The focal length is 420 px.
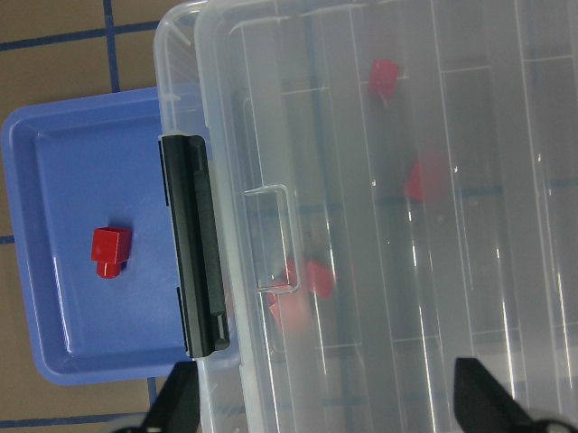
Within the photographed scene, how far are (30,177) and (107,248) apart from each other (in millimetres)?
132

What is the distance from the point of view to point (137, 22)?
495 millimetres

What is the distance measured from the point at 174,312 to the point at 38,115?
280 mm

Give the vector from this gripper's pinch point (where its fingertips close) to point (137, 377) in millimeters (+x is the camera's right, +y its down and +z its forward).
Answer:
(-198, 136, 339)

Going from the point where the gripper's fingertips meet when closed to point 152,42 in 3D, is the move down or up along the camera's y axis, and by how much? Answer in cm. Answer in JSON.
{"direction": "up", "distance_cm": 26.4}

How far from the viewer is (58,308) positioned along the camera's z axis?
51.5 centimetres

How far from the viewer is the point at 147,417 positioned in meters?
0.112

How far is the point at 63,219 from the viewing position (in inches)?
20.16

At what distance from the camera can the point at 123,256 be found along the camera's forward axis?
50.0 centimetres

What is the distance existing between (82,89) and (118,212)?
0.154 meters

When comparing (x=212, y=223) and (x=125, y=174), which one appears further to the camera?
(x=125, y=174)

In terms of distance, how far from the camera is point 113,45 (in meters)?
0.497

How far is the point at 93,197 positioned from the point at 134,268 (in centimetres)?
10.0

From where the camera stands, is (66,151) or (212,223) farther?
(66,151)

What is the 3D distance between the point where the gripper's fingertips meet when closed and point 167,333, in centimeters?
39.7

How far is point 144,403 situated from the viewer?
51.9 centimetres

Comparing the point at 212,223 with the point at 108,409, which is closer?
the point at 212,223

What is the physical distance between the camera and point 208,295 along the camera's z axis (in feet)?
1.000

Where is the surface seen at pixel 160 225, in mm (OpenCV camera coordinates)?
(-160, 12, 505)

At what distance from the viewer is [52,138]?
1.666ft

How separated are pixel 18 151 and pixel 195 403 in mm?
475

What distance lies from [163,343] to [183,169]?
29.7cm

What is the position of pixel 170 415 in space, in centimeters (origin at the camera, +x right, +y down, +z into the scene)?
(-3.3, 5.4, 11.2)

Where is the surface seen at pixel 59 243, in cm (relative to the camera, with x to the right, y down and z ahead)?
(-28.8, 3.4, 51.4)
